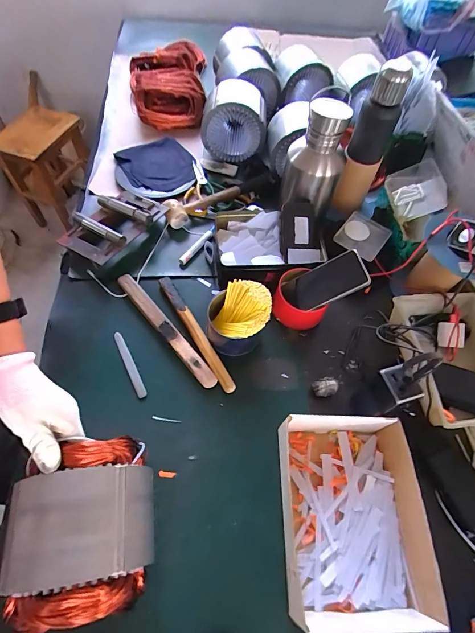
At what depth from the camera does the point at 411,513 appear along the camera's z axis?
47.5 centimetres

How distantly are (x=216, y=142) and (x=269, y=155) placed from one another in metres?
0.154

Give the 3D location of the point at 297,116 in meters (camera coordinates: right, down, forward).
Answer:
(0.137, -0.460, 0.780)

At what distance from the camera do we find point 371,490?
500 millimetres

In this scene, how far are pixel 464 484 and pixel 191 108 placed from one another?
1.021 metres

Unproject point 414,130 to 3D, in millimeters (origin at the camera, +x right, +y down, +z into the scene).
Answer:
(428, -450, 818)

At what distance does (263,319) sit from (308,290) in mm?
133

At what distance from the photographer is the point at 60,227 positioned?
1.689 m

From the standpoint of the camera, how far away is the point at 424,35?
1039mm

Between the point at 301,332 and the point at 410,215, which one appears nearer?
the point at 301,332

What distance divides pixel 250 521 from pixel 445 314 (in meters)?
0.521

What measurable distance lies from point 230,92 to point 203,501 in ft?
3.005

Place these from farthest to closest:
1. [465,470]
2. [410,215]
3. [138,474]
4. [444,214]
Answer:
[410,215] → [444,214] → [465,470] → [138,474]

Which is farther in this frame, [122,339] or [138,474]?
[122,339]

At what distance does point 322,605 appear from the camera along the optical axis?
440 millimetres

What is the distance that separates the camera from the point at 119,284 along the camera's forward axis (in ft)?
2.161

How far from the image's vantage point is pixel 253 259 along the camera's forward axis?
675 mm

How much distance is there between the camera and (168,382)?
0.592 m

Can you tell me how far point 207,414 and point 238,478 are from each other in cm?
11.2

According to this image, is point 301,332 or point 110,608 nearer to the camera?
point 110,608

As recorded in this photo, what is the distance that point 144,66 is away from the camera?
3.324 feet

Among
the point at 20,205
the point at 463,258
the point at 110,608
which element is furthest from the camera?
the point at 20,205

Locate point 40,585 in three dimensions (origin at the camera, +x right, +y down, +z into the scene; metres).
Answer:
(-0.184, 0.251, 0.316)
